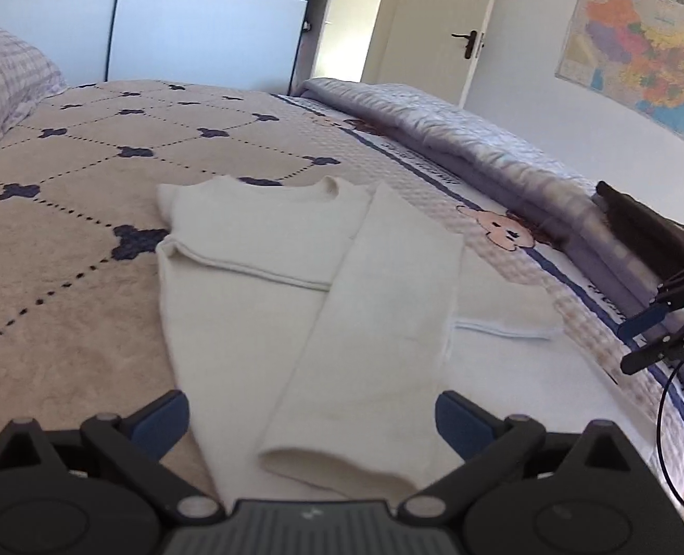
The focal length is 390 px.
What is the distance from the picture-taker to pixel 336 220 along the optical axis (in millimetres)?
411

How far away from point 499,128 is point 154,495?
139.3 cm

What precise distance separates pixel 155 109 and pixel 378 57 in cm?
223.1

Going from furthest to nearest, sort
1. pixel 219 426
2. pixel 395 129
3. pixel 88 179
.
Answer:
pixel 395 129
pixel 88 179
pixel 219 426

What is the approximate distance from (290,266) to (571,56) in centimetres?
205.8

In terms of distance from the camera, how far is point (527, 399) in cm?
25.7

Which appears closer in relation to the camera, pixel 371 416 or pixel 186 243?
pixel 371 416

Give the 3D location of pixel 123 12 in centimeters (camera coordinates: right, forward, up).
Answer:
(-86.9, 114.2, 112.7)

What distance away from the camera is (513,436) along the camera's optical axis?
8.2 centimetres

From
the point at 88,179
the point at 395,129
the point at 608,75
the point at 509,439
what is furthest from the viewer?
the point at 608,75

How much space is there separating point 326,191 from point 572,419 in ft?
1.258

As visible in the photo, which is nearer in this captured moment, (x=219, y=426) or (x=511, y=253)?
(x=219, y=426)

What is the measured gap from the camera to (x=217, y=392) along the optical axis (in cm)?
18.8

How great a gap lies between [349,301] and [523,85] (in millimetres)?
2084

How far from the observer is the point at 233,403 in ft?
0.606

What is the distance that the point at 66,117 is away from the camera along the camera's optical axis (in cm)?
62.2

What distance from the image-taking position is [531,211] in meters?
0.623

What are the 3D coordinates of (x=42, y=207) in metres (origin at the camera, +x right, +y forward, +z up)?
(-0.309, 0.314, 0.079)

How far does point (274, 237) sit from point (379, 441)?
0.691ft

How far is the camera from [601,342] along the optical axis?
36.8 cm

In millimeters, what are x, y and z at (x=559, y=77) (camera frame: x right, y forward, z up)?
(1140, 1592, 1043)

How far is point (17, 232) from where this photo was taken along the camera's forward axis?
10.55 inches

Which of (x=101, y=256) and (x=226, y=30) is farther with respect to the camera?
(x=226, y=30)
